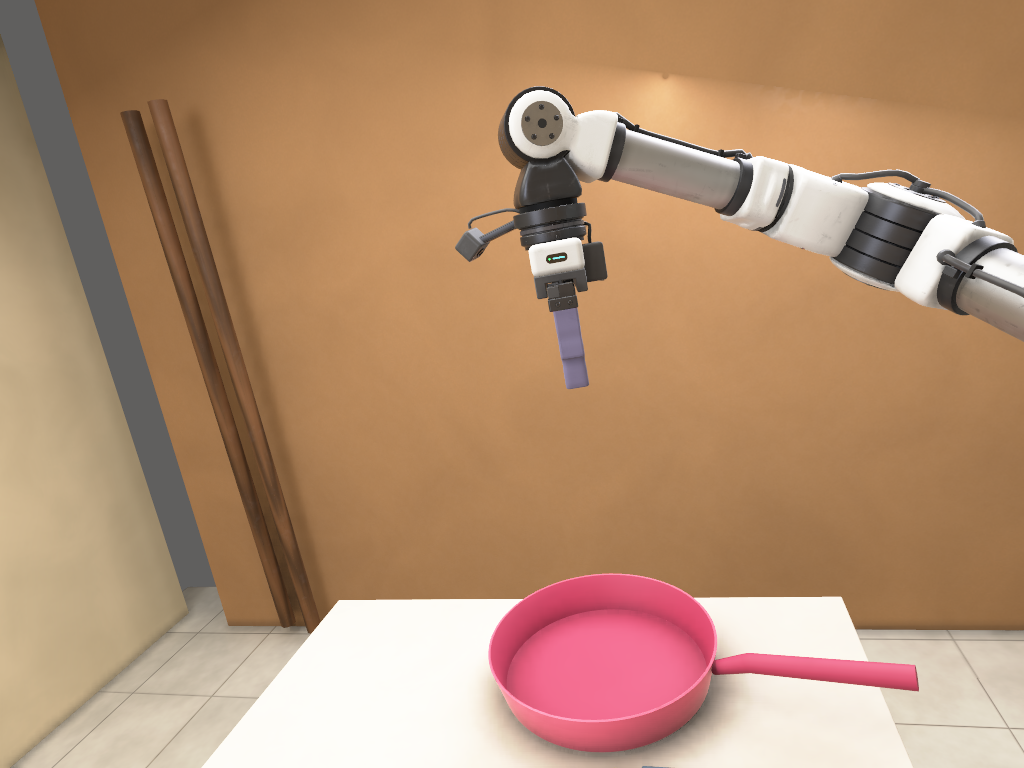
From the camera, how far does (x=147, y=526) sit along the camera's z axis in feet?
7.660

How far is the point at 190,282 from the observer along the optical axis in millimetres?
1884

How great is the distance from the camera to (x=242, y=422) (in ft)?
6.825

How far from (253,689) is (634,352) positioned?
1.536 meters

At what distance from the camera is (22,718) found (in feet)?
6.086

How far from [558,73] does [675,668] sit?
1.375 m

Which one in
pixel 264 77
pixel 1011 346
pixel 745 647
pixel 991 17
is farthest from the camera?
pixel 264 77

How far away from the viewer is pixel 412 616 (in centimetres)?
93.0

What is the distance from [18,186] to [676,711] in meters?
2.365

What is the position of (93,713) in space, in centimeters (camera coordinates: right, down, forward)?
(-129.3, 101.8, 198.5)

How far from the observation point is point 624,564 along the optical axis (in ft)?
6.238

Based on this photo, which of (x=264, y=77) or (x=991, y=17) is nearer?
(x=991, y=17)

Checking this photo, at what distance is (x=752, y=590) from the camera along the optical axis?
6.003 feet

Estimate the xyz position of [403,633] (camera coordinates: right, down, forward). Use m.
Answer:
(-0.151, 0.347, 0.893)

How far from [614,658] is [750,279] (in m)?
1.126

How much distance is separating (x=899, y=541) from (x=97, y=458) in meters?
2.470

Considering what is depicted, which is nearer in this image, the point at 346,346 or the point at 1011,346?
the point at 1011,346

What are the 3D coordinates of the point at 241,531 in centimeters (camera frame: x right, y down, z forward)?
(-92.9, 50.6, 220.7)

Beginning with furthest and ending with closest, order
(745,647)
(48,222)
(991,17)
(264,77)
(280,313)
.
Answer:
(48,222) → (280,313) → (264,77) → (991,17) → (745,647)

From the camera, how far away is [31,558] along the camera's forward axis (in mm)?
1923

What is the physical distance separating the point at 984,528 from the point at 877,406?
422 millimetres

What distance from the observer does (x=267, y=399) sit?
6.672 feet

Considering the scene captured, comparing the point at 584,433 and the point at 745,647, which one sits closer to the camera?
the point at 745,647
